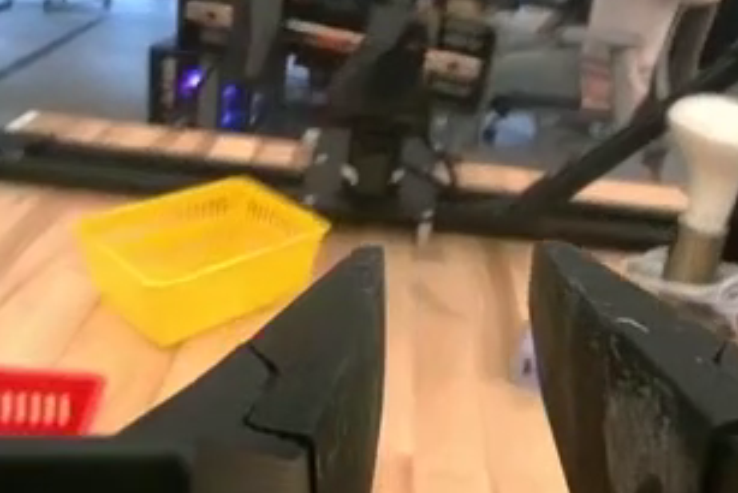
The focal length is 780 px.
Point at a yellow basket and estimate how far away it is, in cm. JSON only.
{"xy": [157, 256], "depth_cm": 59.6}
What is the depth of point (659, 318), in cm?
8.0
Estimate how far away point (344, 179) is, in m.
0.725
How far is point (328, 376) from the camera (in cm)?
6.7
